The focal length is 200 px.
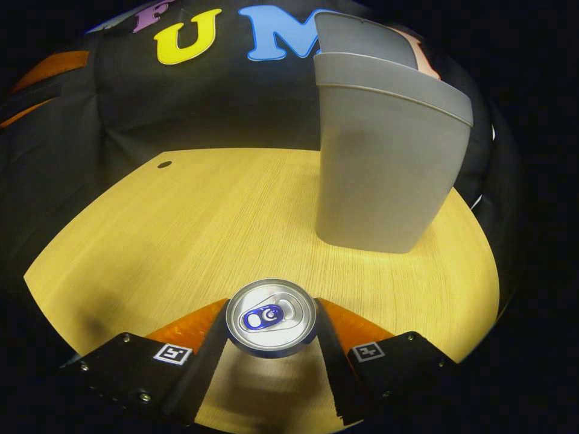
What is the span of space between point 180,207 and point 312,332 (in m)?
0.356

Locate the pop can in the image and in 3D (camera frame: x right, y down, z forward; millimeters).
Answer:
[272, 316], at (-10, 77, 114)

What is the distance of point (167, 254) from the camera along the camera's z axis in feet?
0.848

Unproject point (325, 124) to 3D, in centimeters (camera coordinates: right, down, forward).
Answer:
(4.3, -11.7, 18.9)

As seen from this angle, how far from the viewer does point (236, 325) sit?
0.353ft

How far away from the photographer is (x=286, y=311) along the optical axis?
119 mm

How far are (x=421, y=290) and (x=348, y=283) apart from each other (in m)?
0.128

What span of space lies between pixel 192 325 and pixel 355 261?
24.0cm

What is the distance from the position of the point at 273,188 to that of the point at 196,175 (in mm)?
213

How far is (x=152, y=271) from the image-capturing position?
0.754 ft

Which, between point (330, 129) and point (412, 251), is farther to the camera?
point (412, 251)

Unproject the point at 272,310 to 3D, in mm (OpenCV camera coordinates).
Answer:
(-11, 73, 118)

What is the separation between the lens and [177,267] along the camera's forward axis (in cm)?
24.2

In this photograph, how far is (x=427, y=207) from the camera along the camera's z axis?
0.211m

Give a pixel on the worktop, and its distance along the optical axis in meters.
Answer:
[205, 223], 0.316 meters

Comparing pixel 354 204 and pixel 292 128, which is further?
pixel 292 128

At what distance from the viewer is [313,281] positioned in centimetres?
24.3

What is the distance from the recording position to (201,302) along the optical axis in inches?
8.09

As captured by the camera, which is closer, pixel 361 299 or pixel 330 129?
pixel 330 129

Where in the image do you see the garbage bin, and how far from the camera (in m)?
(383, 163), 0.185 m
